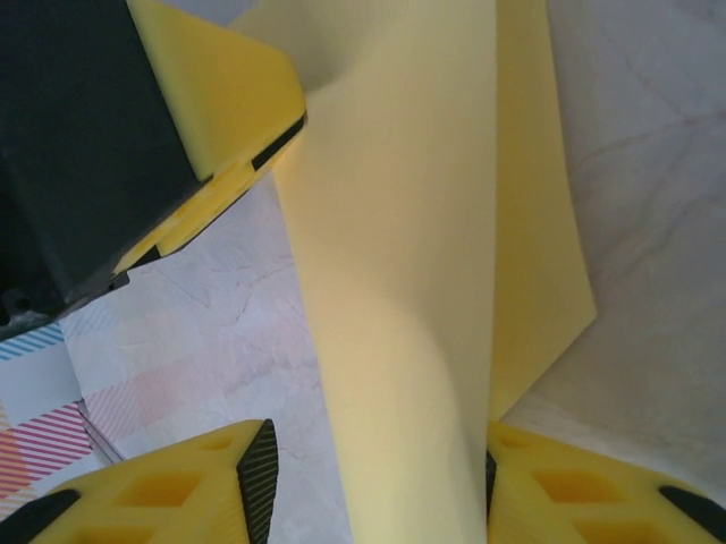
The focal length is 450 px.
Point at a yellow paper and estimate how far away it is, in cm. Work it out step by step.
Pixel: (542, 295)
Endpoints: (542, 372), (549, 36)
Apparent span = sqrt((549 - 542)^2 + (372 - 36)^2) = 336 px
Real span ≈ 6.9 cm
Distance = focal length * real span / apparent span = 450 * 6.9 / 336 = 9.2 cm
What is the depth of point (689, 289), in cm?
7.8
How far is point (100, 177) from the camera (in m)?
0.084
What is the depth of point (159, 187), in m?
0.086
